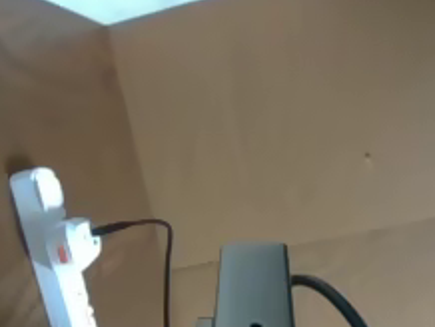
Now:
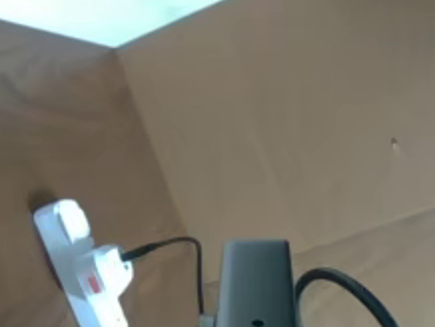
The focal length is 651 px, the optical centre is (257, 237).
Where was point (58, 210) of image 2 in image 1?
[35, 177]
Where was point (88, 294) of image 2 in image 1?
[55, 263]
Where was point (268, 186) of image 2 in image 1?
[240, 182]
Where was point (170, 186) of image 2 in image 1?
[143, 169]
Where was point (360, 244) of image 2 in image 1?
[321, 250]
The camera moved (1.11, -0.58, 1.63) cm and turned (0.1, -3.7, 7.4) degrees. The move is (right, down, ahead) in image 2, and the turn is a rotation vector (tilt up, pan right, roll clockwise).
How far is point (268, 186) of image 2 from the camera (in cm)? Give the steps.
In image 1: (240, 182)
Lens distortion: small
Corrected for the turn = (240, 182) rotated by (-0.1, 3.7, -7.4) degrees = (275, 183)
Shift in x = 275 - 268 = 7 px, too small to triangulate
Estimated depth: about 102.0 cm
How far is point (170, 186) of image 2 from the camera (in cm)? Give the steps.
In image 1: (143, 169)
Lens distortion: small
Corrected for the turn = (143, 169) rotated by (-0.1, 3.7, -7.4) degrees = (178, 183)
Shift in x = 178 - 170 = 8 px, too small to triangulate
Estimated depth: about 104.7 cm
